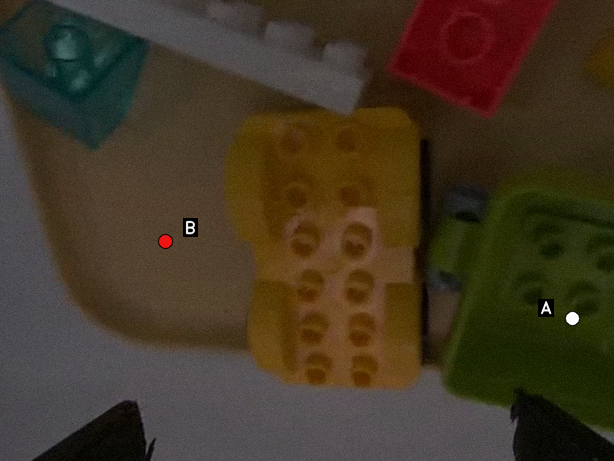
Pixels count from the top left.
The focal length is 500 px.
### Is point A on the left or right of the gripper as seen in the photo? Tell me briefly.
Right!

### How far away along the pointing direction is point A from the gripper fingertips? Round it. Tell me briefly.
Something like 2 inches.

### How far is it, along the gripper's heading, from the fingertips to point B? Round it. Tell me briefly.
4 inches from the fingertips.

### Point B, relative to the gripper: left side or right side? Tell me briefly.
Left for point B.

